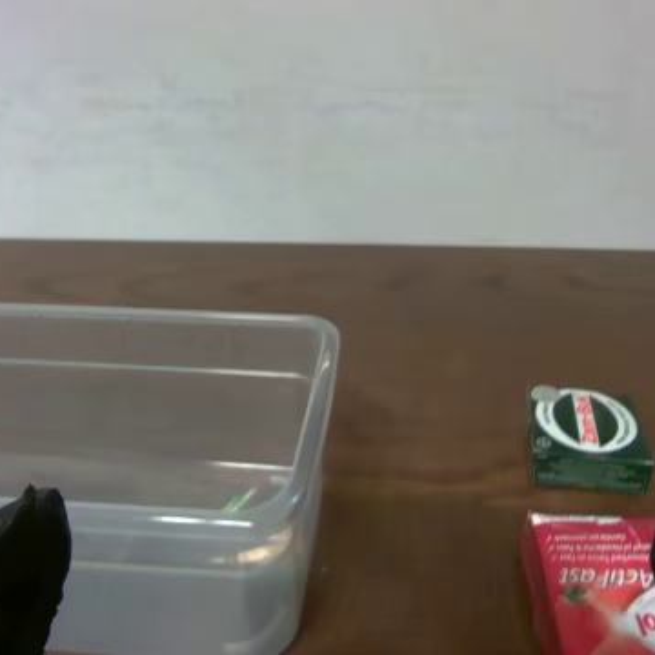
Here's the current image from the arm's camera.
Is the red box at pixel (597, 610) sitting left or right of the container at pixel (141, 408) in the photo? Right.
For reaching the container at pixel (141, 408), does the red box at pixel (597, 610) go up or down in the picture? Up.
